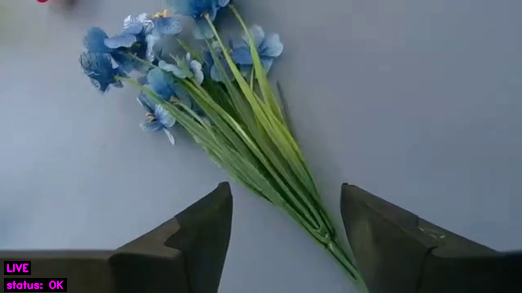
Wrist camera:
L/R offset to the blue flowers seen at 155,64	76 mm left
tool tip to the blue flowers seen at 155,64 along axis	72 mm
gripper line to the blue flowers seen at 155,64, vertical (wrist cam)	49 mm up
